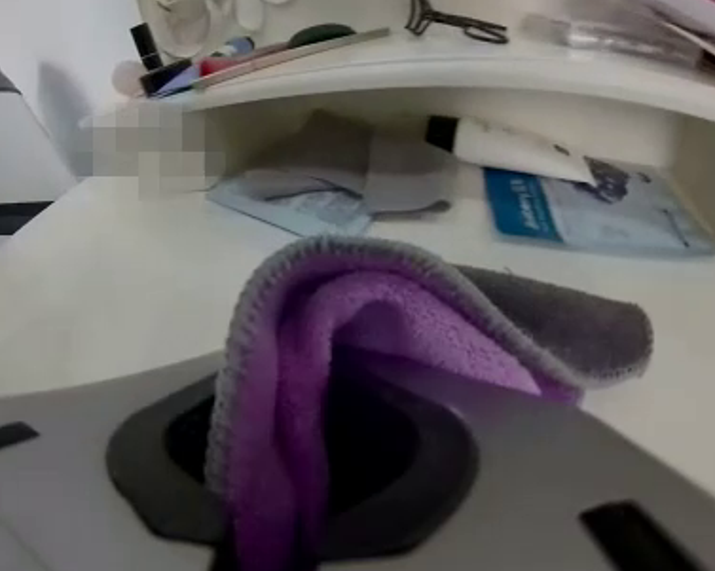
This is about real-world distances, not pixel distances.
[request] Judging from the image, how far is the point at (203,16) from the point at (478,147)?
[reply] They're about 284 mm apart.
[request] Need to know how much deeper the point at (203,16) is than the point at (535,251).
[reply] It's 24 mm farther away.
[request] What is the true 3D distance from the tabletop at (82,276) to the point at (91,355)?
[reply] Around 91 mm.
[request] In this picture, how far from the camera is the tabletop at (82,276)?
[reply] 169 mm.
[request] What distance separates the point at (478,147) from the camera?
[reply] About 181 mm.
